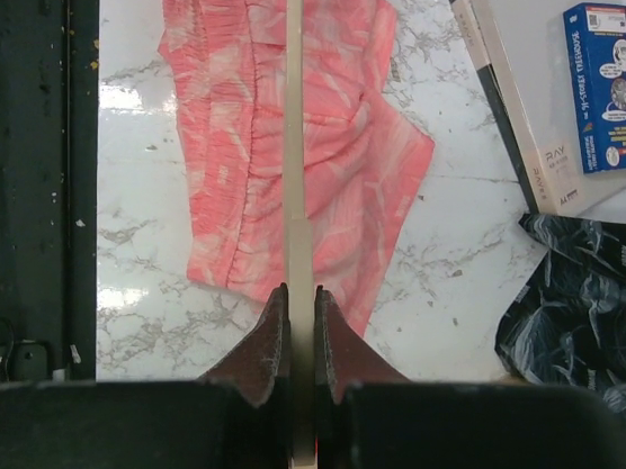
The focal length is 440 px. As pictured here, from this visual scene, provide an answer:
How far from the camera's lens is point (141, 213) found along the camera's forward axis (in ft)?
1.349

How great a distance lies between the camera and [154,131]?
1.361ft

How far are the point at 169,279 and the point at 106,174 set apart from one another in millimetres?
112

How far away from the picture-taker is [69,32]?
397 millimetres

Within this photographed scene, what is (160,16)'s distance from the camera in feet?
1.364

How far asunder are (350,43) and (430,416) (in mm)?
456

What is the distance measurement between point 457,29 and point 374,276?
30.0 cm

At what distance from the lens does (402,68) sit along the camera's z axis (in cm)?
48.8

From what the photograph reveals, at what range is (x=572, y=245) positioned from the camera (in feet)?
1.556

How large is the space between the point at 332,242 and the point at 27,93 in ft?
0.991

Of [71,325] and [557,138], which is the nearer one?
[71,325]

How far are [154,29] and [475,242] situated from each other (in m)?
0.408

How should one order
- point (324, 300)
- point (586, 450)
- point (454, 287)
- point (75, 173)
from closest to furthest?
1. point (586, 450)
2. point (324, 300)
3. point (75, 173)
4. point (454, 287)

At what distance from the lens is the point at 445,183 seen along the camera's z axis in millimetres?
503

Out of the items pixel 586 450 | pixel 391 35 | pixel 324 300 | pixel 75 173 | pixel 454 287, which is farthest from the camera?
pixel 454 287

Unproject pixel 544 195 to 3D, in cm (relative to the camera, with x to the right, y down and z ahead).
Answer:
(26.5, -4.5, 50.3)

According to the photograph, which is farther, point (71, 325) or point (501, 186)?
point (501, 186)

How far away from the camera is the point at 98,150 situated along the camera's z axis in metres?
0.401

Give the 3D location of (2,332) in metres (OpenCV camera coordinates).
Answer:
(-0.268, 0.085, 0.374)

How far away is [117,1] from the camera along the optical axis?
0.405m

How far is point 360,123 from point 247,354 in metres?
0.352

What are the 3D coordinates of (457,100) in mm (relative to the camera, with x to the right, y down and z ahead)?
(166, -154, 508)

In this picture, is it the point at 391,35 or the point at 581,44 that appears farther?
the point at 581,44
